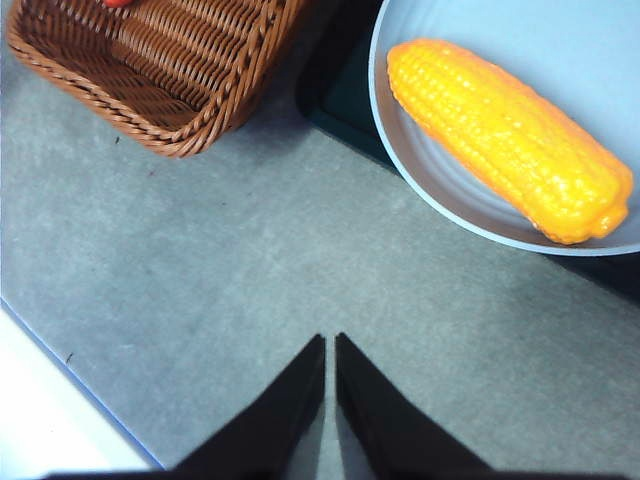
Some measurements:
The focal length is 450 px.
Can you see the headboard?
no
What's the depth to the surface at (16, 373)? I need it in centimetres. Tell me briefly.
Estimated at 33.4 cm.
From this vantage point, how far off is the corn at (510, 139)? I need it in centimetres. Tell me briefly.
It's roughly 19.9 cm from the lens.
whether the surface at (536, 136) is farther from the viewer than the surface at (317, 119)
no
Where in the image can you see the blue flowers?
I don't see any blue flowers in this image.
